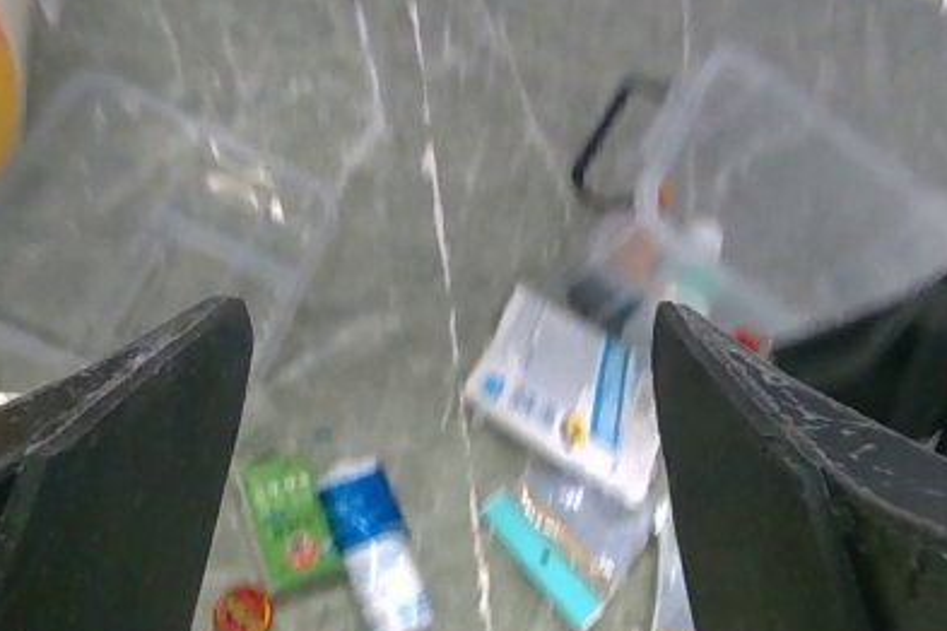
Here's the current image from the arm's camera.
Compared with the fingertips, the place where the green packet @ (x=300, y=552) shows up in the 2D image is lower.
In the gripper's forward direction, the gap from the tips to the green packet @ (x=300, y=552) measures 2.9 in.
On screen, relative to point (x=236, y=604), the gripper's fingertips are higher.
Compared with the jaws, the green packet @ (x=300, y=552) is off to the left.
